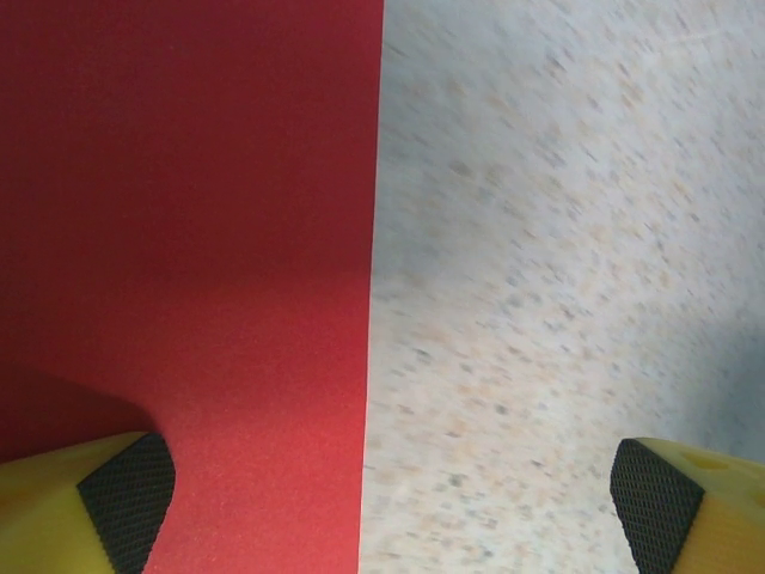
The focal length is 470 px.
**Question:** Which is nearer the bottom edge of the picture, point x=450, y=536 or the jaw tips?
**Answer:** Point x=450, y=536

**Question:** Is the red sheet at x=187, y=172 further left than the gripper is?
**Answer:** Yes

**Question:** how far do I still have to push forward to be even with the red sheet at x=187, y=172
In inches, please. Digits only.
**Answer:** 0.7

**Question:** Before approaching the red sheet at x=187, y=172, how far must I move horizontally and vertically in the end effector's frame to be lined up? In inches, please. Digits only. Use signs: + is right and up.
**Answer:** (-1.5, 2.1)

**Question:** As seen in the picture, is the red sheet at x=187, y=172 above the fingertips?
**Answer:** Yes

